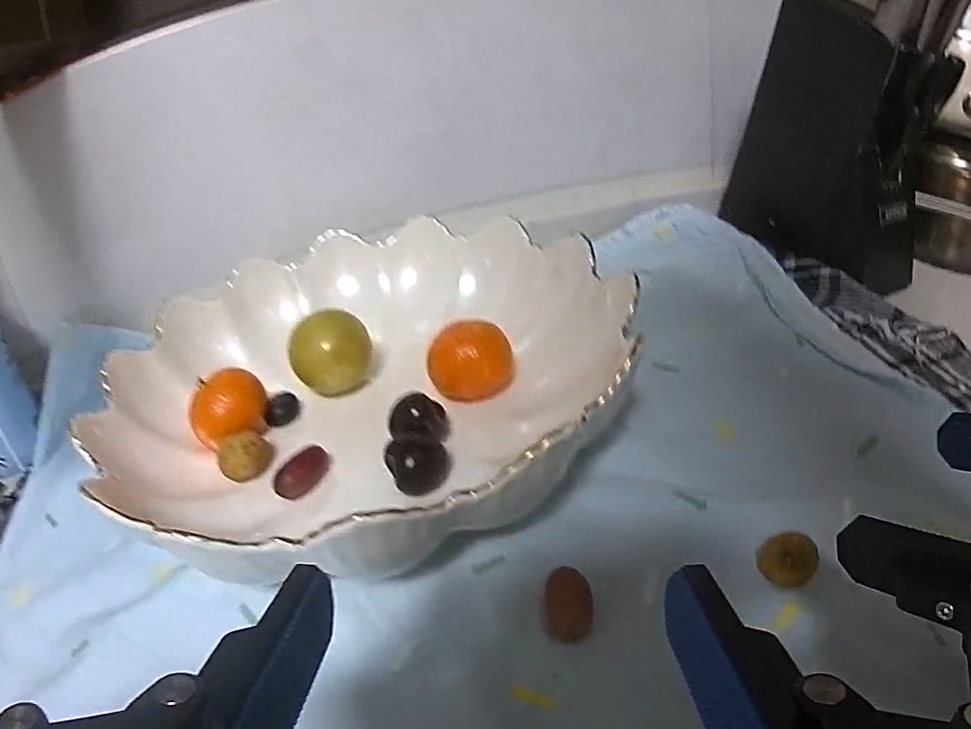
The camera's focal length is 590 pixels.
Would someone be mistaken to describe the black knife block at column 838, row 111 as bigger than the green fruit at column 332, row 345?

No

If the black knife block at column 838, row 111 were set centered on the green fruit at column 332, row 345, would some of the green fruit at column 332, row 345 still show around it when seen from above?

No

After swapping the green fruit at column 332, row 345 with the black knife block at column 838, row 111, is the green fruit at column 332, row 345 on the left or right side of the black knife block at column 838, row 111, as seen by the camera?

Right

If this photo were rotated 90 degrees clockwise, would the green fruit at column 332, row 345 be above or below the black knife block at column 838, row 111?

Above

